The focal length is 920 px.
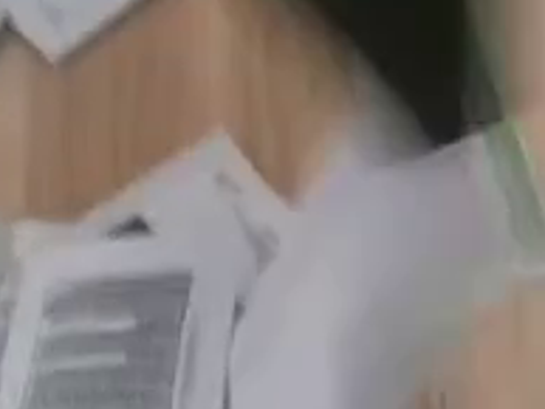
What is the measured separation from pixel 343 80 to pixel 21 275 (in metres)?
0.079

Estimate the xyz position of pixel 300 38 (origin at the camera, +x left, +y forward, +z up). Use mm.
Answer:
(-6, 209, 36)

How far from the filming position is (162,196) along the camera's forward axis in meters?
0.191

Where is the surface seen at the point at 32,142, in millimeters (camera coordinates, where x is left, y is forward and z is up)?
(50, 199, 13)

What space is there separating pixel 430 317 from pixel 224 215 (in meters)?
0.046

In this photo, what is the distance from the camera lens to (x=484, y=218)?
0.187 metres

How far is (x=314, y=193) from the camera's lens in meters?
0.190

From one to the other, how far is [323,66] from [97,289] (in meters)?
0.069

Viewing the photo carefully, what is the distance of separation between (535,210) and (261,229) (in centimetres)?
5.5

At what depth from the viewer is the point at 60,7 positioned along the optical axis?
0.704ft

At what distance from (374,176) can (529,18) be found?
5.4 centimetres

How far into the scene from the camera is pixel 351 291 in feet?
0.582

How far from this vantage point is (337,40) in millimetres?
207

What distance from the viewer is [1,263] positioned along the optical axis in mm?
185

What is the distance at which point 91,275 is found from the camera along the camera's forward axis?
0.183m

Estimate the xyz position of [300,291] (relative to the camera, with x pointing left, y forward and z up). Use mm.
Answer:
(-6, 178, -17)

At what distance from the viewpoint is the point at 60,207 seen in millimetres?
191
